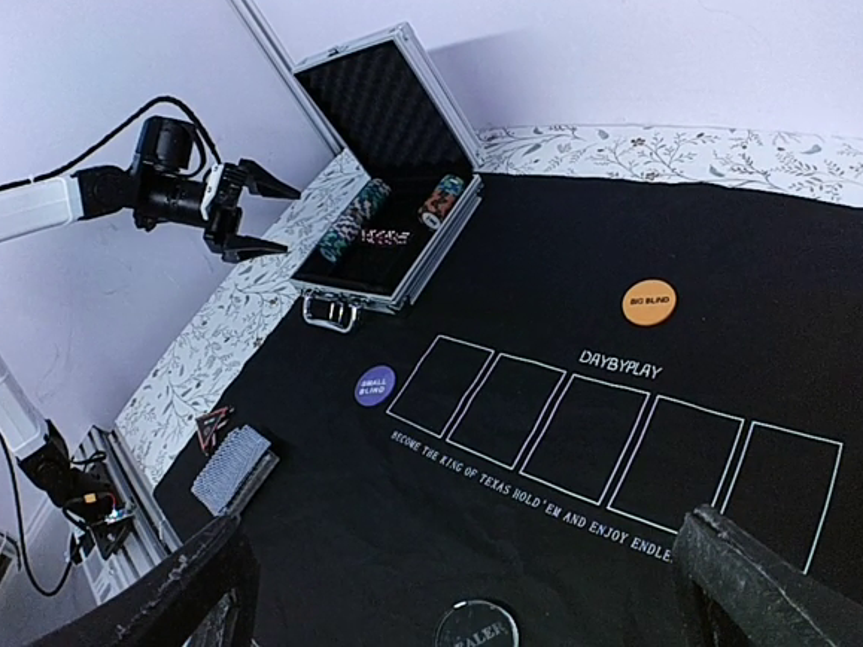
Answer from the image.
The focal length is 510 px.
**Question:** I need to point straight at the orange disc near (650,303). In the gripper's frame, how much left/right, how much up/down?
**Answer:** Aligning the claw with the orange disc near (650,303) in the tool frame takes 16.7 centimetres right and 10.5 centimetres down.

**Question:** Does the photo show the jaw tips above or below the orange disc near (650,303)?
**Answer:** The jaw tips appear below the orange disc near (650,303) in the photo.

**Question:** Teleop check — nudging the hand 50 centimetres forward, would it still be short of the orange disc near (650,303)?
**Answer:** no

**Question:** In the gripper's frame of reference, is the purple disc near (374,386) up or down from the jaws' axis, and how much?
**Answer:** The TCP, moving up or down in the gripper's frame to center on the purple disc near (374,386), needs to go 21.6 centimetres down.

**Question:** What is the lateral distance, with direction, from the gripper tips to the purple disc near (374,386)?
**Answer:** Looks like 8.3 centimetres left.

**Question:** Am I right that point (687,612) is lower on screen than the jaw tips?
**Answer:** Yes.

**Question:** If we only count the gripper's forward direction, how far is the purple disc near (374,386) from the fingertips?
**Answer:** The purple disc near (374,386) is 34.6 centimetres ahead.

